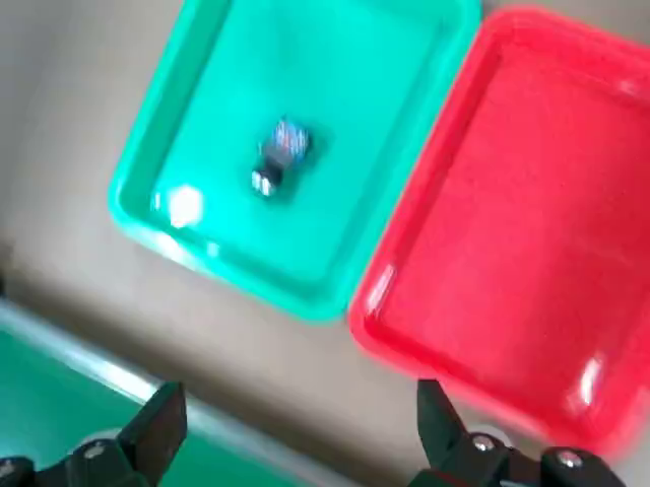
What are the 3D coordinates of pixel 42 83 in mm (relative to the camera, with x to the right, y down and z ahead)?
(-310, -177, 426)

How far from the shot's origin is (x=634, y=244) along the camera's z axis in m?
0.35

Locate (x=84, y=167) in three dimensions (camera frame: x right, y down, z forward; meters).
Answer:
(-0.261, -0.084, 0.421)

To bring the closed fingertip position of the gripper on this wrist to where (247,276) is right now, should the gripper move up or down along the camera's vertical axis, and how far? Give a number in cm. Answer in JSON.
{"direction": "up", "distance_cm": 2.5}

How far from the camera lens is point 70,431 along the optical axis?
347mm

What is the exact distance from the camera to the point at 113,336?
420 mm

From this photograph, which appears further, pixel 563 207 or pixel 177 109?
pixel 177 109

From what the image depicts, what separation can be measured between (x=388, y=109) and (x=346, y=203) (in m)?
0.10

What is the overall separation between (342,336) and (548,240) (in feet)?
0.70

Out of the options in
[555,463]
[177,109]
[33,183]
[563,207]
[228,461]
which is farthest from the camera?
[33,183]

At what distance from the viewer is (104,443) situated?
0.330ft

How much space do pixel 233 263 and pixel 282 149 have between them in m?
0.12

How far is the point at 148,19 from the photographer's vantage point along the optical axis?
1.339 ft

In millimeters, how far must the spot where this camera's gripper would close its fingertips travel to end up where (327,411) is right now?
261

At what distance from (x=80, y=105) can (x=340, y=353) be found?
38.2 centimetres

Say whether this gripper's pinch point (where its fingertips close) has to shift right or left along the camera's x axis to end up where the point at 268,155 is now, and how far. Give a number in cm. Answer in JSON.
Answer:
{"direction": "left", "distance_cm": 4.5}

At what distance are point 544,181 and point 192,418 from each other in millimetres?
381

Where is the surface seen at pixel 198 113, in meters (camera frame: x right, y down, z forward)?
(-0.131, -0.136, 0.401)

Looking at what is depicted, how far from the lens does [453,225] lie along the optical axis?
0.37 m

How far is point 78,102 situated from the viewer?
1.379ft

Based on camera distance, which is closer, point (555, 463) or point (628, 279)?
point (555, 463)

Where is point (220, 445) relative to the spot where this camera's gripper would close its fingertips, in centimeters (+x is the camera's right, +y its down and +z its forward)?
(-8.2, 11.8, 17.9)

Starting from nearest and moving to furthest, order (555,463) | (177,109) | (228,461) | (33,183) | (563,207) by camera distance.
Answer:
(555,463), (228,461), (563,207), (177,109), (33,183)

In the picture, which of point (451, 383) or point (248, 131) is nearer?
point (451, 383)

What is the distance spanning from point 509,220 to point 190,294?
32.3 centimetres

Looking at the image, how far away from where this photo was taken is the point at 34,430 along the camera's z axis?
355 mm

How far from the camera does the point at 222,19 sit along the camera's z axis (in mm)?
395
